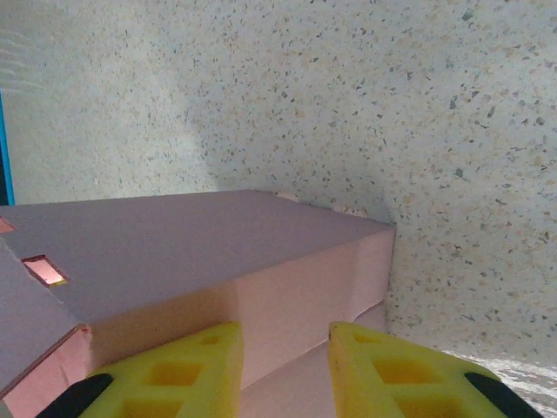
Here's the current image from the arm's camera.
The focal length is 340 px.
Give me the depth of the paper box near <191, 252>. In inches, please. 4.2 in
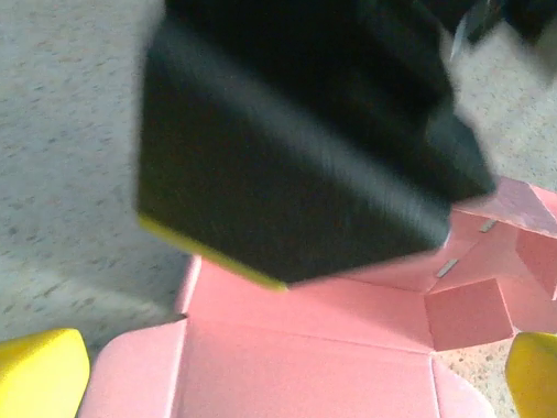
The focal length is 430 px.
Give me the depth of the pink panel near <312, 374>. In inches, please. 8.8 in
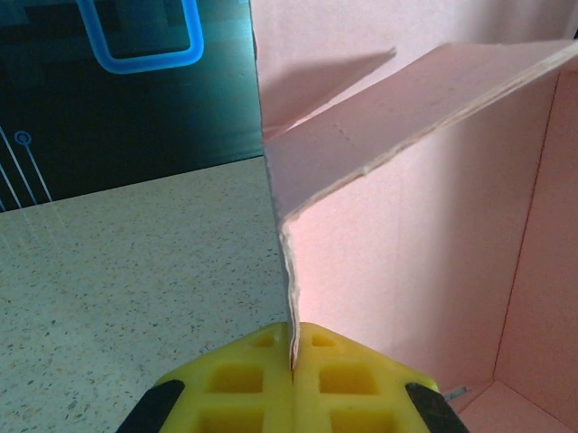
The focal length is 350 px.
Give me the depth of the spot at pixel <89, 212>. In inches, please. 16.6 in
